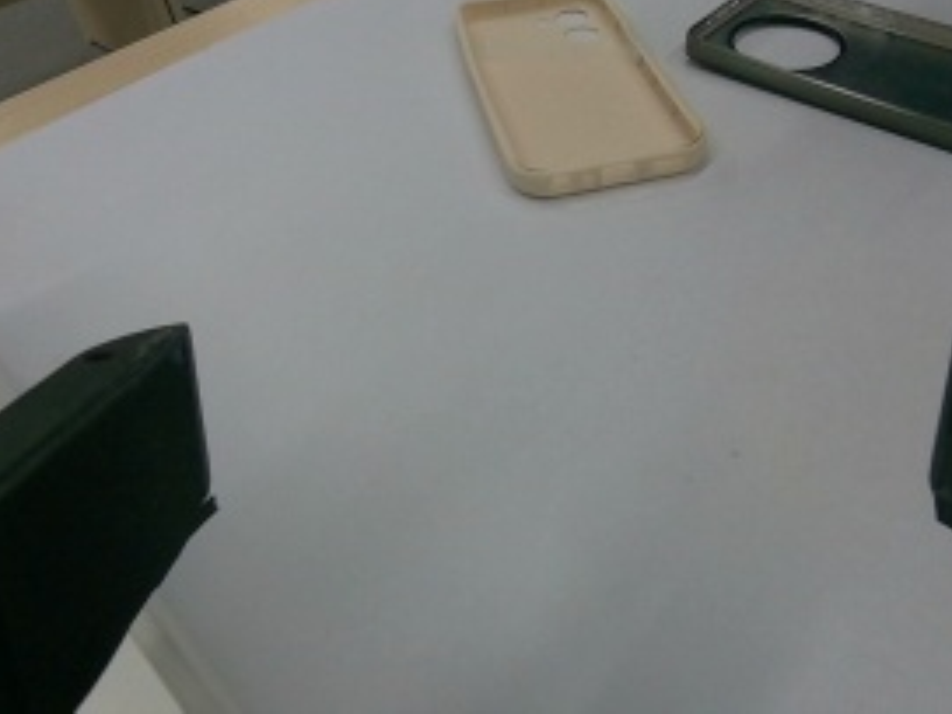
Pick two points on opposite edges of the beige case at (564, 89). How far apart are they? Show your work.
Actual size ≈ 8.3 cm
Edge pixels: (482, 104), (658, 72)
Size in pixels = √((658 - 482)² + (104 - 72)²) = 179 px
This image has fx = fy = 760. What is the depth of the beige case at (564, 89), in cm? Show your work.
Depth = focal length · actual size / size in pixels = 760 · 8.3 / 179 = 35.2 cm
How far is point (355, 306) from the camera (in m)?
0.264
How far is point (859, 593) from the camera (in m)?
0.181
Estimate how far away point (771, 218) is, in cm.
28.0
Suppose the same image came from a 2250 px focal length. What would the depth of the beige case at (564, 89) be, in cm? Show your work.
Depth = focal length · actual size / size in pixels = 2250 · 8.3 / 179 = 104.3 cm
